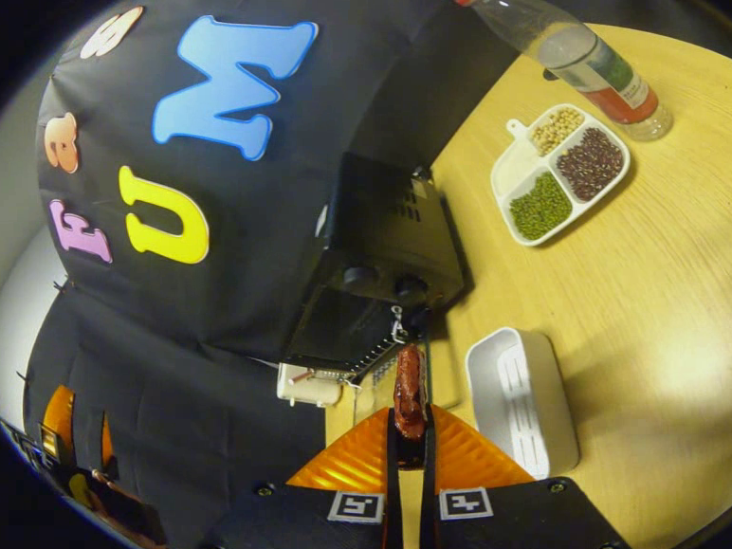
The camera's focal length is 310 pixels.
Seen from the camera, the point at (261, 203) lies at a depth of 25.3 inches.
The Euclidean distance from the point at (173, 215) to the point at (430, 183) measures 24.6 inches.
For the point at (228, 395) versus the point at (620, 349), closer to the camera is the point at (620, 349).
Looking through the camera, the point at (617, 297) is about 6.5 inches away.
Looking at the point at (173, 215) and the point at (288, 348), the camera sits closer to the point at (288, 348).
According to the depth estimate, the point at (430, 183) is 18.9 inches from the camera.
